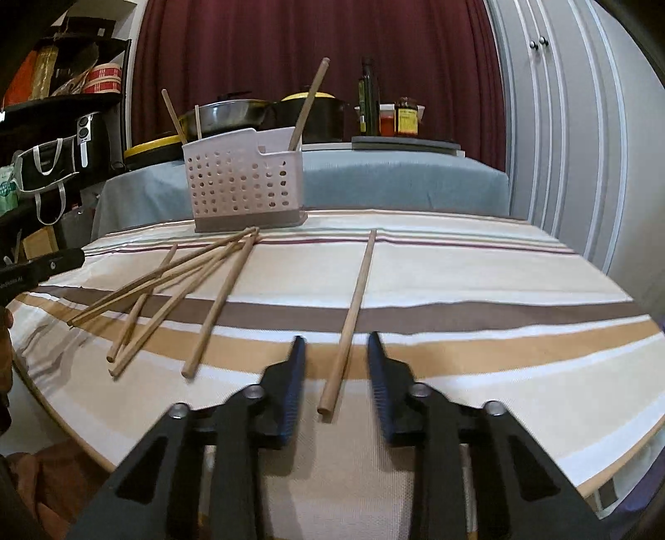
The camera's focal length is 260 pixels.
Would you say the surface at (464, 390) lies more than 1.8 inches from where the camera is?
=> Yes.
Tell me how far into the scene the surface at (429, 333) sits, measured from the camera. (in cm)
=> 14.3 centimetres.
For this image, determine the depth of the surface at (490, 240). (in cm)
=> 28.8 centimetres.
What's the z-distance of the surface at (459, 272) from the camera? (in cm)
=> 21.0 centimetres.
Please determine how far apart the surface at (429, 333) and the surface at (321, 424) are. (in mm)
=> 83 millimetres.
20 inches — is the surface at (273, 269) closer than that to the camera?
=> Yes.
